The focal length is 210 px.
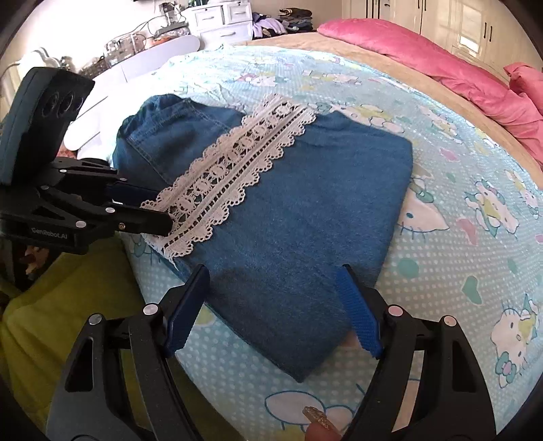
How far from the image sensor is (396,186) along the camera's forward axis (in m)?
0.156

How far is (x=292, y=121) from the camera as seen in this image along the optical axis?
0.660 ft

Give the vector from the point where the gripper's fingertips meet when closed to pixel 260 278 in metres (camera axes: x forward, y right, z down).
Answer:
(-0.006, -0.008, 0.001)

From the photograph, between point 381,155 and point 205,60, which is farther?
point 205,60

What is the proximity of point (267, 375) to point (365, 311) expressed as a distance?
0.236 ft

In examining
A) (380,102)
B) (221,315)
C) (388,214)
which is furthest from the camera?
(380,102)

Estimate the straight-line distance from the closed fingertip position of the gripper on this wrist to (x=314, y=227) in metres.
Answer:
0.042

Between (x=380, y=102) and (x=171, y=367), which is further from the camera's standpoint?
(x=380, y=102)

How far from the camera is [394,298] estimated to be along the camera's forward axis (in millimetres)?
113

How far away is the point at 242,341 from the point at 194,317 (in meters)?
0.041

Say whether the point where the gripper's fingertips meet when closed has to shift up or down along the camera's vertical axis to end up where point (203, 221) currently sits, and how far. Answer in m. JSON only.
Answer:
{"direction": "up", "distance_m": 0.033}

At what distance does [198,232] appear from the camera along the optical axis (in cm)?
14.5

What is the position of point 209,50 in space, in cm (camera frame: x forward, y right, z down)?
(66.5, -26.9, -72.4)

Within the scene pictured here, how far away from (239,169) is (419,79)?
682 millimetres

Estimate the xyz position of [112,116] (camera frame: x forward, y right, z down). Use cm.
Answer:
(39.0, -42.6, -26.8)

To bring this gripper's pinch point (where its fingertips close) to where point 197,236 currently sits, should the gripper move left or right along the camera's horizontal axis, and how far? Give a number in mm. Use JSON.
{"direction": "left", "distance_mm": 54}

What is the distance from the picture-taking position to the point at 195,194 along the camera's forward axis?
0.161 metres

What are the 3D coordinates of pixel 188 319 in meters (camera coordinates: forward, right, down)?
(0.080, -0.037, 0.046)

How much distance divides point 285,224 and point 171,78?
602 millimetres

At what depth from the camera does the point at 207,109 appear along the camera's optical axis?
0.258 m

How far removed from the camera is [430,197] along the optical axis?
162mm

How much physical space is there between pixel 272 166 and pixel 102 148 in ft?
1.294

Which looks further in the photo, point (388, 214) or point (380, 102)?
point (380, 102)

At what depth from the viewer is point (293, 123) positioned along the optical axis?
200 millimetres

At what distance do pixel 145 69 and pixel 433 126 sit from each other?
1.594 meters

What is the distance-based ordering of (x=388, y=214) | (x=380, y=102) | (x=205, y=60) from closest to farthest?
(x=388, y=214) < (x=380, y=102) < (x=205, y=60)

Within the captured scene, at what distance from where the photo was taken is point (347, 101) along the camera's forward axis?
0.288 meters
